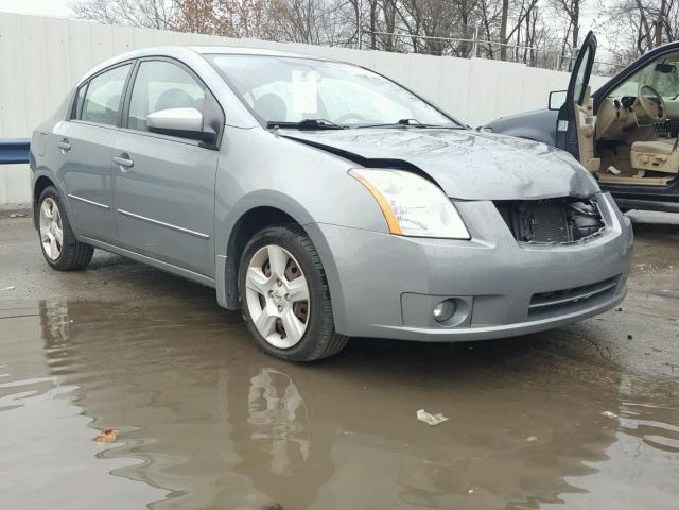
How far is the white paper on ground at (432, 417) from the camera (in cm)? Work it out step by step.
Edges: (415, 413), (447, 420)
True size ≈ 13.7 cm
Size in pixels = √((447 − 415)² + (420 − 413)²) = 33 px
Focal length ≈ 700 px
Distance = focal length × true size / size in pixels = 700 × 13.7 / 33 = 290.6 cm
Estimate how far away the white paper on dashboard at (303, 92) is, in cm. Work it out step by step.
Edges: (304, 70), (304, 113)
True size ≈ 26.1 cm
Size in pixels = 113 − 70 = 43 px
Distance = focal length × true size / size in pixels = 700 × 26.1 / 43 = 424.9 cm
